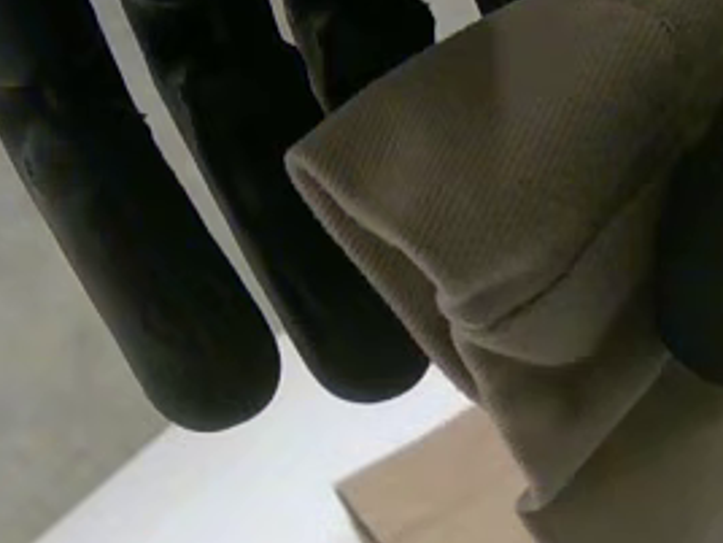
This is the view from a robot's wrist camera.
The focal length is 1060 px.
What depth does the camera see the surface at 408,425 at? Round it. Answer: 62 centimetres or so.
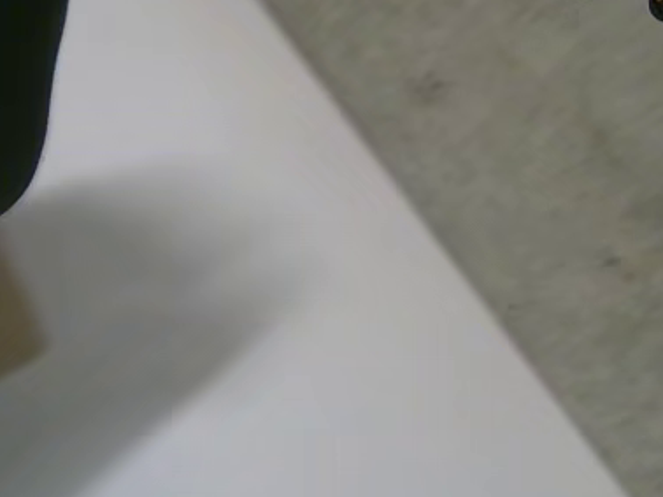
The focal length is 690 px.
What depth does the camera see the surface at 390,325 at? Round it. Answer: 41 centimetres or so.
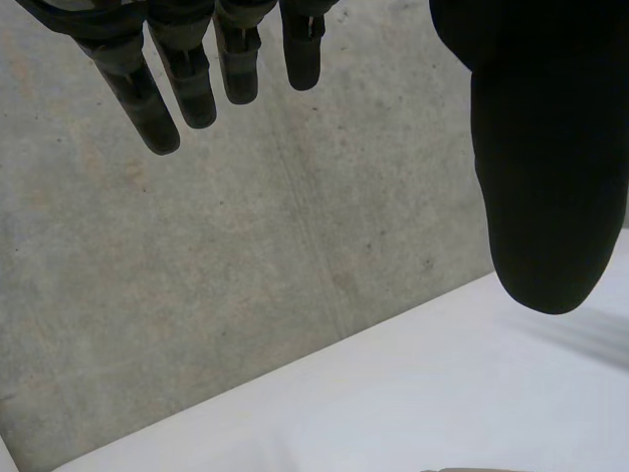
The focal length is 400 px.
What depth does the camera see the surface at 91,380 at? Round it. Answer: 64 centimetres or so.
